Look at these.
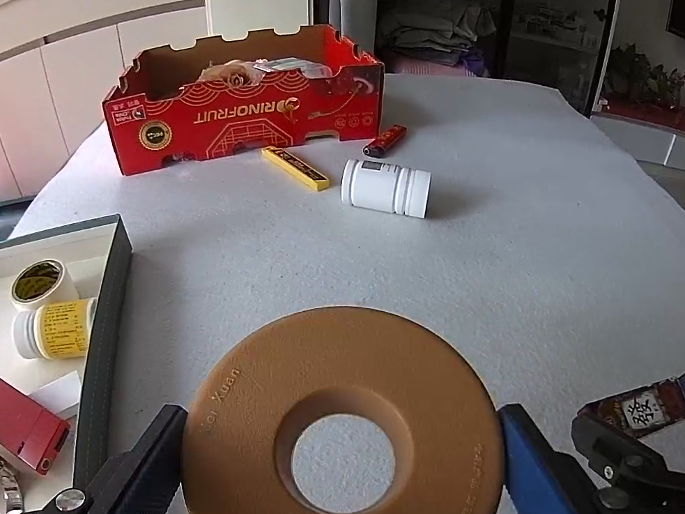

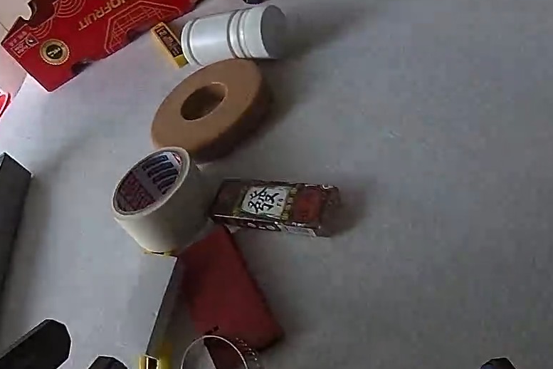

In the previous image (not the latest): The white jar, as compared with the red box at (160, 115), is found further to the right in the image.
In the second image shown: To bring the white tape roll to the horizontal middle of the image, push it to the right.
